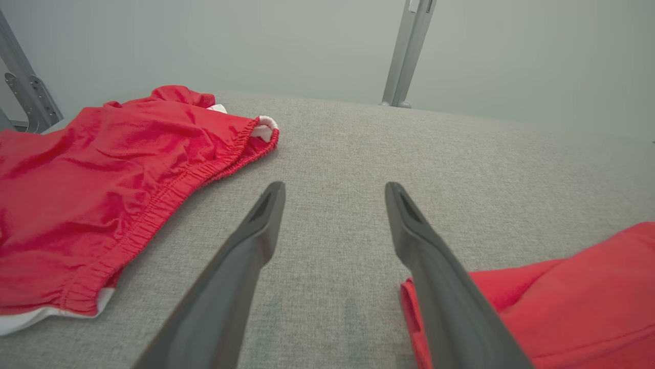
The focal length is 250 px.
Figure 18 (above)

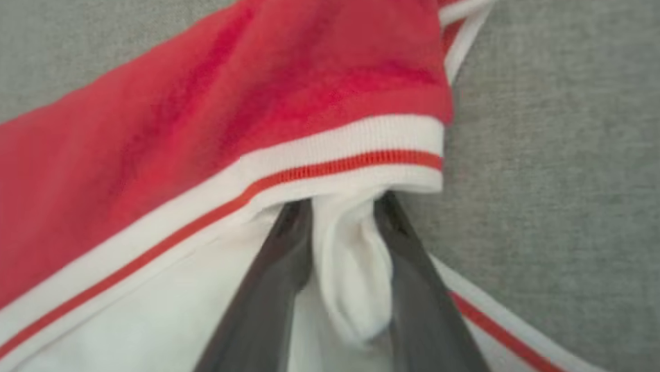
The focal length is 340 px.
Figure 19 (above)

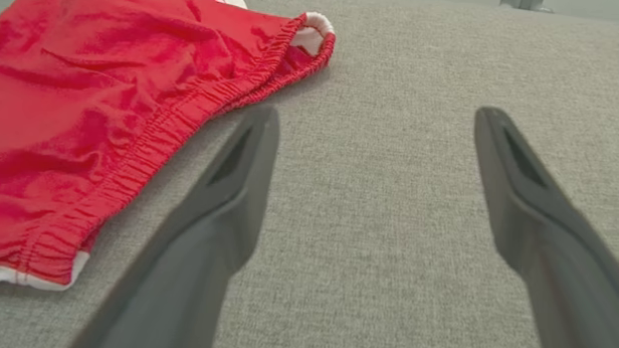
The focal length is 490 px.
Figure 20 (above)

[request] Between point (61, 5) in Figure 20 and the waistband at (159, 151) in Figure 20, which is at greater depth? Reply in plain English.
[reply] That's point (61, 5) in Figure 20.
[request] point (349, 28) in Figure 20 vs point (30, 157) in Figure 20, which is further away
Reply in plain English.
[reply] Probably point (349, 28) in Figure 20.
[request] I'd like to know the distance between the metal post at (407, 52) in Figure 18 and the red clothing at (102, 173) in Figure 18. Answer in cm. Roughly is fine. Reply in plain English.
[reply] The distance is about 66 centimeters.
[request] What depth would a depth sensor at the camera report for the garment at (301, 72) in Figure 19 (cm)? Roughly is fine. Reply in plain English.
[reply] I'd say 9 centimeters.
